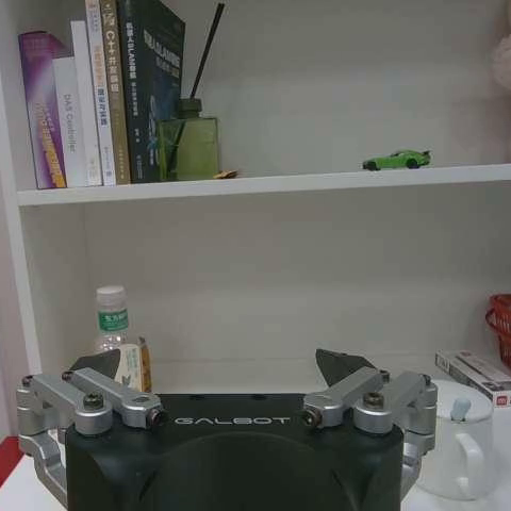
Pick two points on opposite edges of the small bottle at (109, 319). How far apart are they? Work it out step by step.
Actual size ≈ 4.1 cm
Opposite edges: (98, 319), (128, 319)
Size in the image = 128 - 98 = 30 px
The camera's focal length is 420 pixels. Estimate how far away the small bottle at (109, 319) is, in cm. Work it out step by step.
Distance = focal length · actual size / size in the image = 420 · 4.1 / 30 = 57.4 cm
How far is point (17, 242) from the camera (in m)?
0.541
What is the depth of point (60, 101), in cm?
55.8
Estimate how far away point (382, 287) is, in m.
0.762
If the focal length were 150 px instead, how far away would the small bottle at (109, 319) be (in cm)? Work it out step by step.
Distance = focal length · actual size / size in the image = 150 · 4.1 / 30 = 20.5 cm
